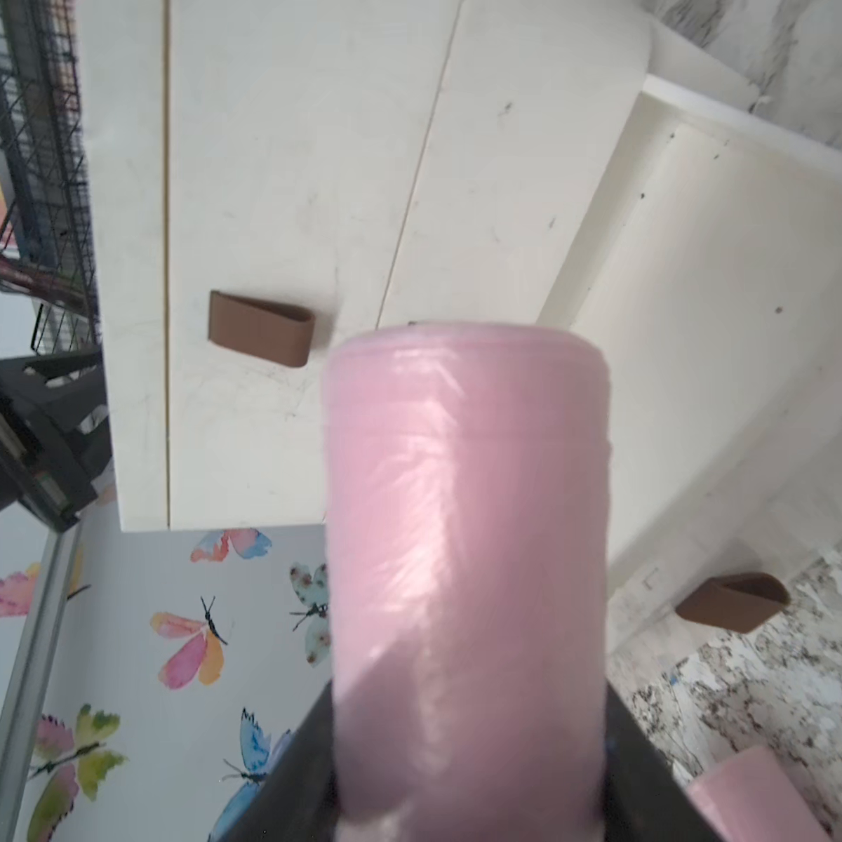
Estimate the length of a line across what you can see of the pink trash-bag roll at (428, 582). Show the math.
Real span ≈ 4.1 cm
Edge pixels: (330, 582), (604, 582)
Apparent span = 604 - 330 = 274 px
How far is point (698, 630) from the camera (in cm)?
22.9
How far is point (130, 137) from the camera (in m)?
0.14
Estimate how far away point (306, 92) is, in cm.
14.8
